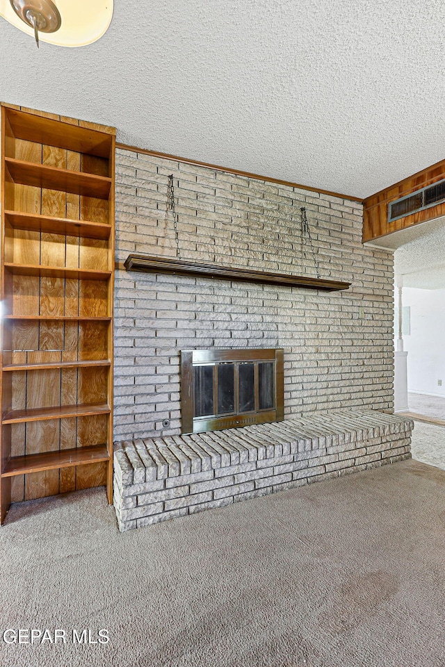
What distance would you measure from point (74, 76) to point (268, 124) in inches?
49.9

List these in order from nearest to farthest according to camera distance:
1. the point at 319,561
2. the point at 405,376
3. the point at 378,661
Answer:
the point at 378,661 < the point at 319,561 < the point at 405,376

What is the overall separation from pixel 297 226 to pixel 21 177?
2.39 m

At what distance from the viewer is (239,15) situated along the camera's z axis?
1.60 m

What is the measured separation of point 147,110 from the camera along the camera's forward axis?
230cm

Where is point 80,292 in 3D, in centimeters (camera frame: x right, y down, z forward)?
(-107, -31, 258)

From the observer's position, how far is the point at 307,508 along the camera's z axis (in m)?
2.31

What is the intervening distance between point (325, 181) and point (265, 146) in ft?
3.02

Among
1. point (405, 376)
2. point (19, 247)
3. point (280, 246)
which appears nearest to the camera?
point (19, 247)

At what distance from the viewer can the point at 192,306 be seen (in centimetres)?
290

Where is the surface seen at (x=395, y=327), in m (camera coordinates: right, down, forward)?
(3.61, -0.12, 7.15)

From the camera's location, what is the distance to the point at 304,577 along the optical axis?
166cm

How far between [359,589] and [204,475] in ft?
3.42

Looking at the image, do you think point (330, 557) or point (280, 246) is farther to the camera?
point (280, 246)

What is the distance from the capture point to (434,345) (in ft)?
23.9

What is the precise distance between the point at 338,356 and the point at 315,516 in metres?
1.84

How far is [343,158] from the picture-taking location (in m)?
2.88

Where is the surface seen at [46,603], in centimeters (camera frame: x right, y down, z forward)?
(-77, 119, 150)

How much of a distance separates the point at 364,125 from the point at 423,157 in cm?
80

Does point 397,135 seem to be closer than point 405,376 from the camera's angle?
Yes

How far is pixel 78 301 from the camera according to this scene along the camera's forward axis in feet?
8.45

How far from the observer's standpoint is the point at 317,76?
197cm

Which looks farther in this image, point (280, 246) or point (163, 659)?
point (280, 246)
